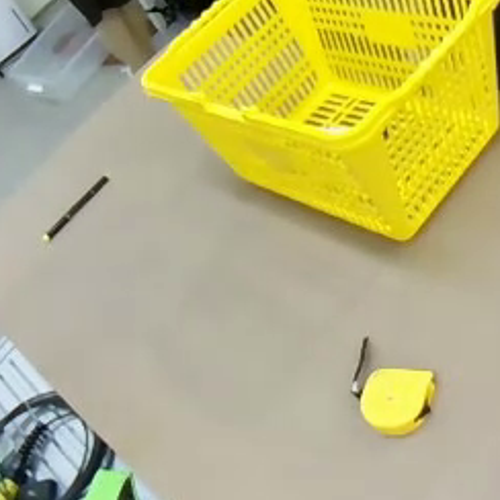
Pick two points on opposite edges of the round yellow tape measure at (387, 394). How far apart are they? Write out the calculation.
True span ≈ 5.7 cm
Endpoints: (371, 425), (400, 369)
Span in pixels = √((400 - 371)² + (425 - 369)²) = 63 px
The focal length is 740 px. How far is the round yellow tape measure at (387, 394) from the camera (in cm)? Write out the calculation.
Distance = focal length · true span / span in pixels = 740 · 5.7 / 63 = 67.0 cm
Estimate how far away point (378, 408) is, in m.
0.633
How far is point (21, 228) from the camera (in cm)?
108.7
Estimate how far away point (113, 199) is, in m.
1.033
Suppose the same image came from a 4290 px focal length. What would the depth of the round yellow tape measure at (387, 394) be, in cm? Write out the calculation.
Distance = focal length · true span / span in pixels = 4290 · 5.7 / 63 = 388.1 cm
